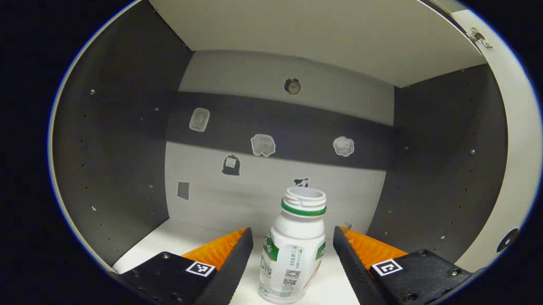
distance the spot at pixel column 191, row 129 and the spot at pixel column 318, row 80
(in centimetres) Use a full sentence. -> A straight line from the spot at pixel column 191, row 129 to the spot at pixel column 318, row 80 would be 28.3 centimetres long.
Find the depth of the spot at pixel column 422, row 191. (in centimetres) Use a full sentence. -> In camera coordinates, the spot at pixel column 422, row 191 has a depth of 20.3 centimetres.
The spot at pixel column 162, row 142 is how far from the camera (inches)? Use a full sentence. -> The camera sees the spot at pixel column 162, row 142 at a depth of 11.5 inches.
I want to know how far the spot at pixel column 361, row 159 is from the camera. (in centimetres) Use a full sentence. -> The distance from the camera to the spot at pixel column 361, row 159 is 31.9 centimetres.
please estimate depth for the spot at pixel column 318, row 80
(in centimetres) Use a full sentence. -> The spot at pixel column 318, row 80 sits 30.2 centimetres from the camera.
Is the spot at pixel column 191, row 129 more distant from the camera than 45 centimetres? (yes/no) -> No.
